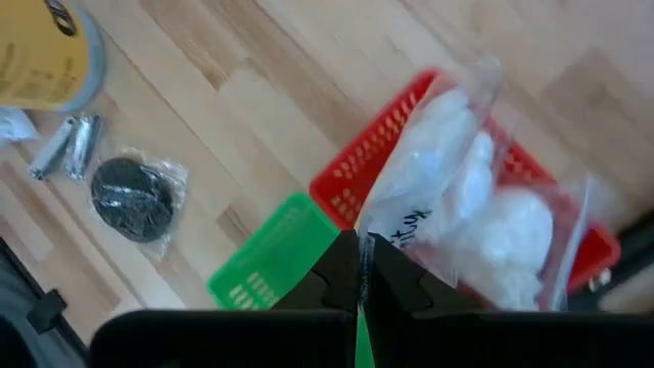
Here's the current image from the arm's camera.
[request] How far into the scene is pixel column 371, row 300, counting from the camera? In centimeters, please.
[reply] ~8.6 cm
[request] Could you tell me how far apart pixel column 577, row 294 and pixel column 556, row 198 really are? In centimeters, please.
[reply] ~8.9 cm
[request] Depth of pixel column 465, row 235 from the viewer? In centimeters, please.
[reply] ~18.5 cm
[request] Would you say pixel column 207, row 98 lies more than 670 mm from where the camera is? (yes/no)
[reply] no
